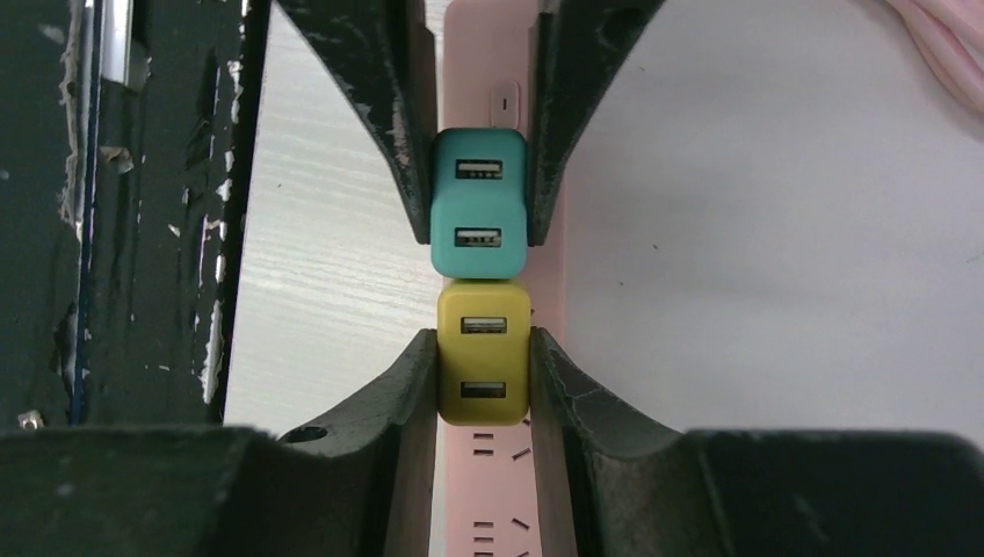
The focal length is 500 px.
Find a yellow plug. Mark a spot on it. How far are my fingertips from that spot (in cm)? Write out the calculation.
Where the fingertips would meet: at (484, 336), depth: about 15.0 cm
Yellow plug: at (483, 306), depth: about 13.6 cm
Forward = object depth - fingertip depth = 13.6 - 15.0 = -1.4 cm
Right of the fingertips: about 0.0 cm
Down from the fingertips: about -1.0 cm
Straight-line distance = sqrt(forward^2 + right^2 + down^2) = sqrt((-1.4)^2 + 0.0^2 + (-1.0)^2) = 1.7 cm
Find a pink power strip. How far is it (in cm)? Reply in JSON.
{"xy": [493, 528], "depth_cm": 19.0}
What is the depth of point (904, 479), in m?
0.03
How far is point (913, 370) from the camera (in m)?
0.21
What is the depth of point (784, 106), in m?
0.20
